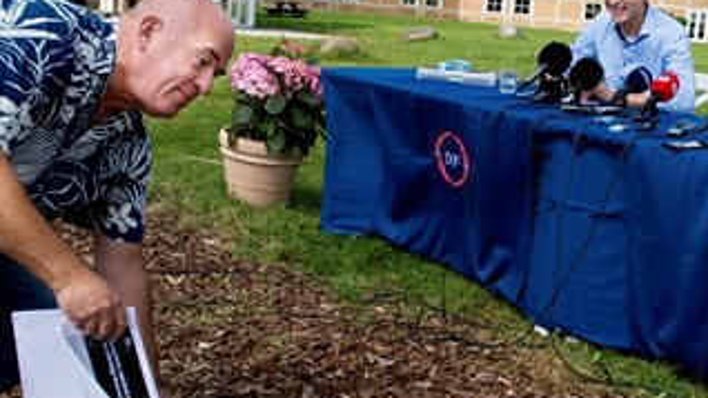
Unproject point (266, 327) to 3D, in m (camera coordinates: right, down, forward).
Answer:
(-0.36, 0.53, 4.15)

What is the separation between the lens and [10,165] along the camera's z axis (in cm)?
218

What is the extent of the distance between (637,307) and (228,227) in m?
2.55

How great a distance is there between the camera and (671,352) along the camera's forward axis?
3.70 m

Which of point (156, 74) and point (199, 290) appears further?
point (199, 290)

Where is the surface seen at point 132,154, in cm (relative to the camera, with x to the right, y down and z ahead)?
(-57, -12, 265)

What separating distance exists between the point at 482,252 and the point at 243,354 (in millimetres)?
1356

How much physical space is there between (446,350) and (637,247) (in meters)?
0.86

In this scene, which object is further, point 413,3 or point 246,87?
point 413,3

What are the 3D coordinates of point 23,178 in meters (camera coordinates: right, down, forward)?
(-0.76, -0.05, 2.42)

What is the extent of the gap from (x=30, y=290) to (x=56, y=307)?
80 millimetres

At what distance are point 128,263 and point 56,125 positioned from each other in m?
0.50

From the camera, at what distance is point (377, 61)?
15.2 m

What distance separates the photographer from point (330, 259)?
203 inches

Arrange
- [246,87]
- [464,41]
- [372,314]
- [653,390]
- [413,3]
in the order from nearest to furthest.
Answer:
1. [653,390]
2. [372,314]
3. [246,87]
4. [464,41]
5. [413,3]

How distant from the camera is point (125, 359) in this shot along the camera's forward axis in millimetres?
2552

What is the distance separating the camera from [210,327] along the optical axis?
4.12m

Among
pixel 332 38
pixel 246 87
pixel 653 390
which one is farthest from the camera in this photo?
pixel 332 38

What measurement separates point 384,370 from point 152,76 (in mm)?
1757

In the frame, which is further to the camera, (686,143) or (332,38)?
(332,38)

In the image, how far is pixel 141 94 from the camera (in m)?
2.34

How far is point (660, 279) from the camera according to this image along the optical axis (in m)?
3.68

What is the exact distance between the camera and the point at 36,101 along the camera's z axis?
7.22ft
